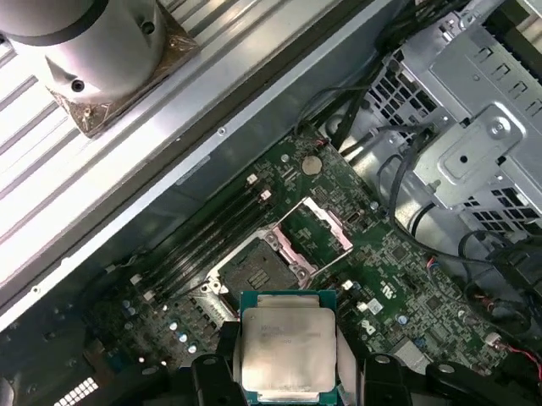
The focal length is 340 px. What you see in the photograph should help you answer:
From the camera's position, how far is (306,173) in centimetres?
33.3

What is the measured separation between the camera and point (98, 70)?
0.32 m

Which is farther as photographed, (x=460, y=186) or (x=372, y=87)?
(x=372, y=87)

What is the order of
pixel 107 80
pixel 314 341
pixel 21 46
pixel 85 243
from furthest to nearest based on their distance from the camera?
pixel 107 80 > pixel 21 46 > pixel 85 243 > pixel 314 341

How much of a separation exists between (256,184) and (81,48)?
0.19m

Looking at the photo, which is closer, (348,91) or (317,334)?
(317,334)

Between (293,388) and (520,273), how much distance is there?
0.21m

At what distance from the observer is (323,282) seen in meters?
0.33

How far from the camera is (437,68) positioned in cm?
26.0

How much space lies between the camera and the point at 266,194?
0.32 meters

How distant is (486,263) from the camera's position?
1.001 ft

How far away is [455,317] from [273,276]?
7.20 inches

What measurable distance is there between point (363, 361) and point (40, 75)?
0.38 meters

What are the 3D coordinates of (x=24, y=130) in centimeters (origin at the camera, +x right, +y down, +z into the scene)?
(-27.4, -8.5, 37.1)

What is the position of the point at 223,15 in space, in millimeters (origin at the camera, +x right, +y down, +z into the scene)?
(-50, -214, 373)

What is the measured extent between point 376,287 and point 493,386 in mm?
237

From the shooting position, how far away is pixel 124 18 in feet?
1.00

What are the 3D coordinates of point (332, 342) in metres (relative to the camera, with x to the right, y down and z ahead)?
(0.029, 0.062, 0.153)

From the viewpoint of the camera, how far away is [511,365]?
314 mm

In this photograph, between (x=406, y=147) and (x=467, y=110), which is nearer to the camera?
(x=467, y=110)

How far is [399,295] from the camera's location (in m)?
0.33

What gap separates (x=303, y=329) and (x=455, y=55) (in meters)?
0.24

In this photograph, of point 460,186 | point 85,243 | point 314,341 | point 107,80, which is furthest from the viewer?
point 107,80
